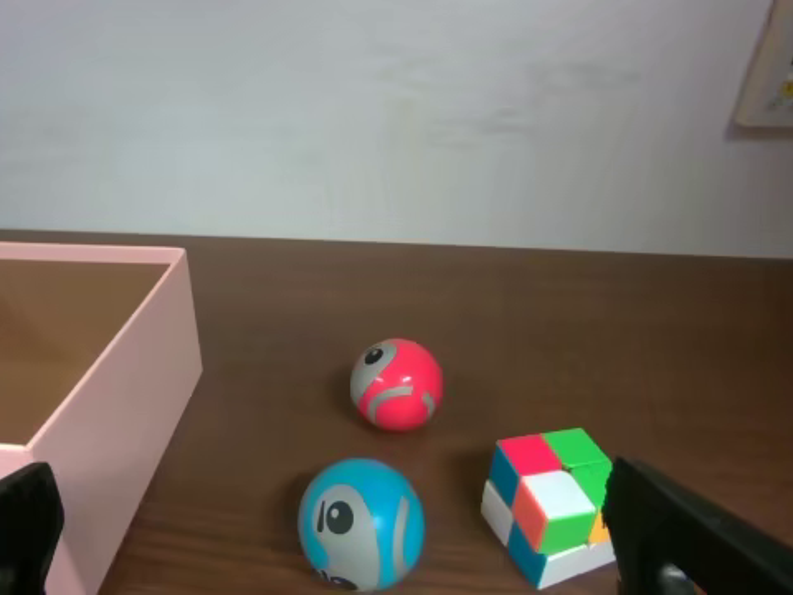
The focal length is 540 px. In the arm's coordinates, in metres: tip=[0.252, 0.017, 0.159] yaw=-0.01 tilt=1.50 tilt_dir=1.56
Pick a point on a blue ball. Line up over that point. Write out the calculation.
Blue ball: at (362, 511)
Going straight down, the gripper lands: below the picture
Offset right in the picture ≈ 0.017 m
Offset up in the picture ≈ 0.094 m
Picture right, in the arm's axes = (cos(yaw), sin(yaw)) = (cos(-0.01), sin(-0.01)) = (1.000, -0.010)
Picture up, in the arm's axes = (-sin(yaw), cos(yaw)) = (0.010, 1.000)
Move = offset right × picture right + offset up × picture up = 0.017 × (1.000, -0.010) + 0.094 × (0.010, 1.000) = (0.018, 0.094) m
Target = tip + move = (0.252, 0.017) + (0.018, 0.094) = (0.270, 0.111) m
Length of the move = √(0.018² + 0.094²) = 0.096 m
Lined up before the move (within 0.02 m)? 0.096 ≥ 0.02, so no
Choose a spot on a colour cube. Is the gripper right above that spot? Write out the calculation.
Colour cube: at (549, 471)
Going straight down, the gripper lands: below the picture
Offset right in the picture ≈ 0.110 m
Offset up in the picture ≈ 0.121 m
Picture right, in the arm's axes = (cos(yaw), sin(yaw)) = (cos(-0.01), sin(-0.01)) = (1.000, -0.010)
Picture up, in the arm's axes = (-sin(yaw), cos(yaw)) = (0.010, 1.000)
Move = offset right × picture right + offset up × picture up = 0.110 × (1.000, -0.010) + 0.121 × (0.010, 1.000) = (0.111, 0.120) m
Target = tip + move = (0.252, 0.017) + (0.111, 0.120) = (0.363, 0.137) m
Length of the move = √(0.111² + 0.120²) = 0.163 m
Lined up (within 0.02 m)? 0.163 ≥ 0.02, so no
